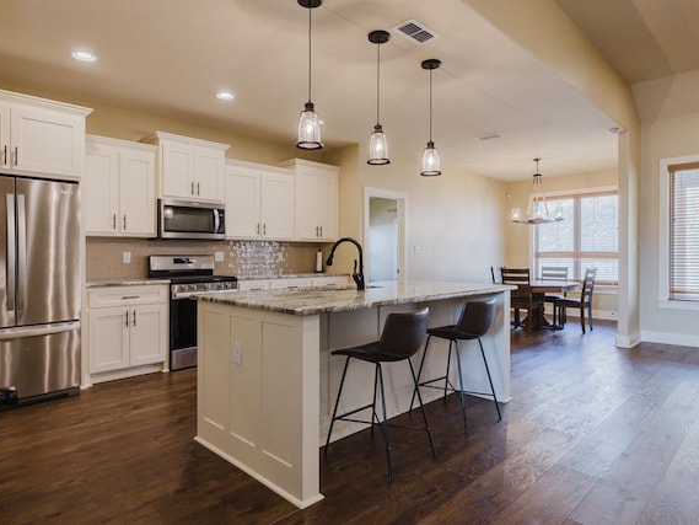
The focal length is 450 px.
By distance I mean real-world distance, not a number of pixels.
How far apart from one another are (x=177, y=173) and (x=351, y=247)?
2358 mm

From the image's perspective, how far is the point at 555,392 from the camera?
3.61m

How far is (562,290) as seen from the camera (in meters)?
6.23

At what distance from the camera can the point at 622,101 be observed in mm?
5104

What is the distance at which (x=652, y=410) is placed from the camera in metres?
3.21

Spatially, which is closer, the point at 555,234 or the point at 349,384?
the point at 349,384

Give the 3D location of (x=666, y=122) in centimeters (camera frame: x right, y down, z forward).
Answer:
(388, -172, 550)

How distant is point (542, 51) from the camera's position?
132 inches

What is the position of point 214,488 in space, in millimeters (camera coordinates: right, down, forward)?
(-647, 1082, 2132)

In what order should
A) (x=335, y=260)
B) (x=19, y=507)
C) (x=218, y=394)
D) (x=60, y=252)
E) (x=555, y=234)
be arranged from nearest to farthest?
(x=19, y=507), (x=218, y=394), (x=60, y=252), (x=335, y=260), (x=555, y=234)

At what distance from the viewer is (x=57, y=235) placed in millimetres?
3459

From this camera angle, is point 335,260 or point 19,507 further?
point 335,260

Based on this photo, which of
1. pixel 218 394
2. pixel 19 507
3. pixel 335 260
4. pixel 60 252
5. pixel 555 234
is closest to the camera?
pixel 19 507

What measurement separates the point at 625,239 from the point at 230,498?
5.25 meters

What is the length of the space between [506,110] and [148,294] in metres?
3.96

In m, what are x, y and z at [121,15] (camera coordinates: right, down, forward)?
(-1.43, -1.55, 2.79)

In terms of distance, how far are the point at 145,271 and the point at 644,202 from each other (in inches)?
237

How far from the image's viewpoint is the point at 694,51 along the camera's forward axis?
4442 mm

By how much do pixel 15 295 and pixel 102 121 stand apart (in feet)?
6.53

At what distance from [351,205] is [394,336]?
378 cm

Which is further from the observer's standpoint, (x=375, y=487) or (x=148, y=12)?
(x=148, y=12)

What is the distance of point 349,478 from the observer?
88.1 inches

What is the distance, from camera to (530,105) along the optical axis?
4376mm
